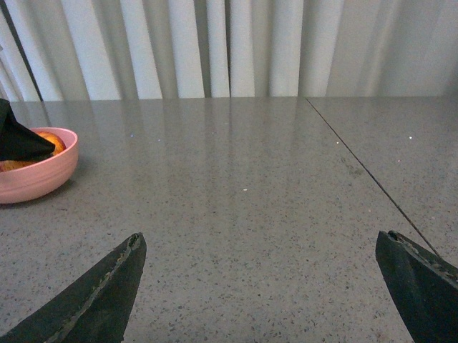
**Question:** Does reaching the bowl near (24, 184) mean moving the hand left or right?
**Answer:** left

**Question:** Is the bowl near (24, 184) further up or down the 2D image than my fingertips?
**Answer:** up

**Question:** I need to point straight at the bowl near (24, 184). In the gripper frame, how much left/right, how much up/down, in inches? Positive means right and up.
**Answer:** (-9.0, -3.6)

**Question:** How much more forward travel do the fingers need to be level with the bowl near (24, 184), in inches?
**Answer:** 7.1

